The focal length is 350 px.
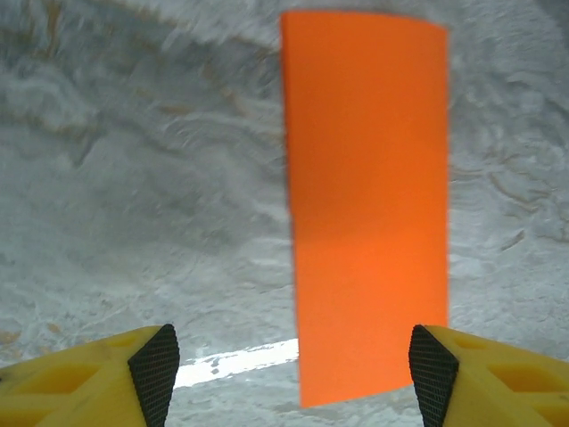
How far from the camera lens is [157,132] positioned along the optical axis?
5.64 inches

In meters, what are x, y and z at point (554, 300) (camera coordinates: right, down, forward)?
(0.192, 0.062, 0.244)

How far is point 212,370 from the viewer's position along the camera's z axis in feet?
0.513

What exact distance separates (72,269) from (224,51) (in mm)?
109

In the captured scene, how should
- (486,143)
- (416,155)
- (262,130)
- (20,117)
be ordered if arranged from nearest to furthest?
(20,117), (262,130), (416,155), (486,143)

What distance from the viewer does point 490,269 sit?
0.219 m

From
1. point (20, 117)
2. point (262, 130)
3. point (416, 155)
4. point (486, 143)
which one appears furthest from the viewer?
point (486, 143)

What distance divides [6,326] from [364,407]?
16.9cm

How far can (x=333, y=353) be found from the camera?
17.9cm

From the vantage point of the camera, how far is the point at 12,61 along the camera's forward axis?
125 millimetres

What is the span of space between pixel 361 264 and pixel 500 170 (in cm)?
11.7

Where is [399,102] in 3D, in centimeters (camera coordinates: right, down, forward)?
(6.1, -5.9, 18.5)

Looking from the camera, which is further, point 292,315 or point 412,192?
point 412,192

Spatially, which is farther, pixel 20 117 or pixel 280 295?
pixel 280 295

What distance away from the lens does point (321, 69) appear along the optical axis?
16.8cm

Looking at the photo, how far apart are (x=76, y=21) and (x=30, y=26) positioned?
0.015 m

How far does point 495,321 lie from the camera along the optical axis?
22.3 cm

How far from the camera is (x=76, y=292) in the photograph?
0.135m

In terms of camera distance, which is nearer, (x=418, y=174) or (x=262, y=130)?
(x=262, y=130)

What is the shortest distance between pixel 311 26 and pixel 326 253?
0.110 meters

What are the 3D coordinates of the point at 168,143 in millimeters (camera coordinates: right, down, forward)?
(-48, -29, 145)

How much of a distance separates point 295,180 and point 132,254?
78 mm

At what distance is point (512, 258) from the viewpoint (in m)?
0.226
